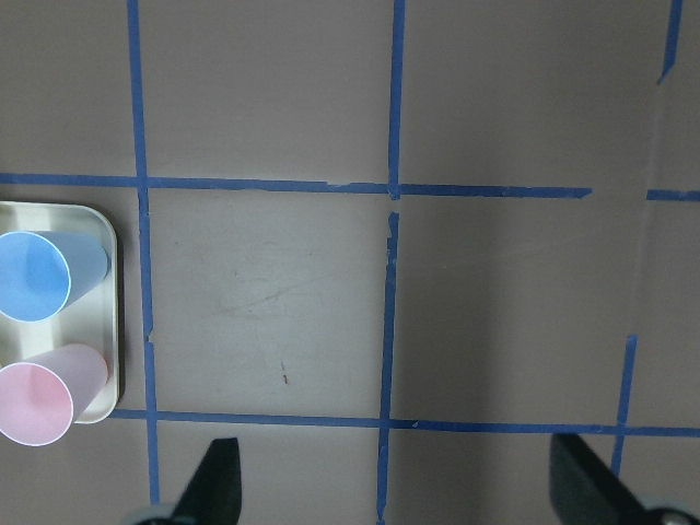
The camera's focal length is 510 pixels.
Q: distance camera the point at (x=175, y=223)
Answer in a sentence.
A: The camera is 48.9 centimeters from the point at (x=175, y=223).
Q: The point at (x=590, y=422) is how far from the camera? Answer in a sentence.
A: I'd say 51.8 centimeters.
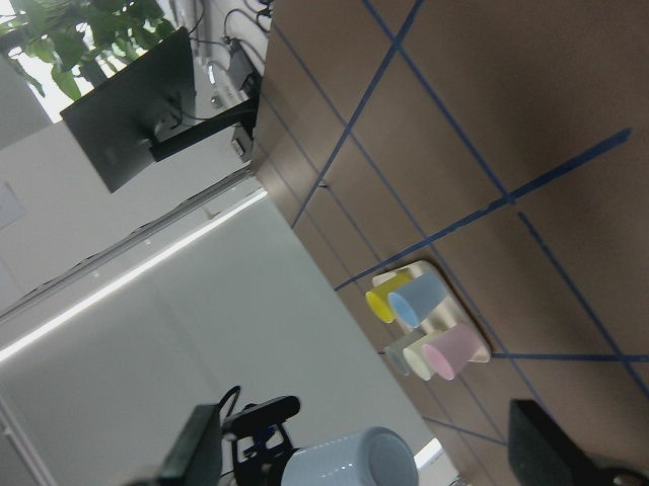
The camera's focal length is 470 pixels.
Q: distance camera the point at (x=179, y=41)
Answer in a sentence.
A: The camera is 109.3 centimeters from the point at (x=179, y=41).
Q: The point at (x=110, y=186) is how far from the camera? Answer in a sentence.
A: I'd say 125.6 centimeters.
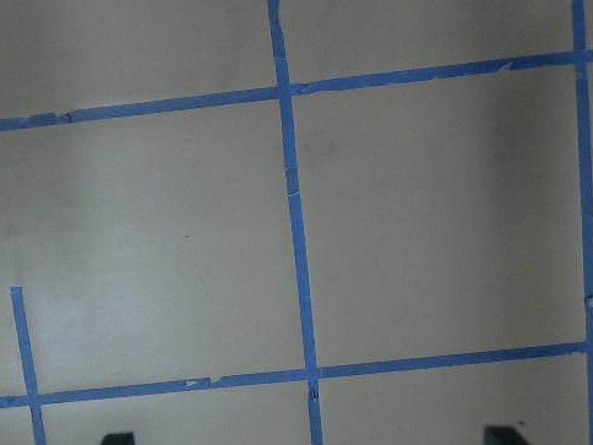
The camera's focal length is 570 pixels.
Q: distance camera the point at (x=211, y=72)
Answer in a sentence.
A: The camera is 46.4 centimeters from the point at (x=211, y=72).
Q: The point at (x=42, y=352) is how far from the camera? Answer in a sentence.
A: I'd say 48.2 centimeters.
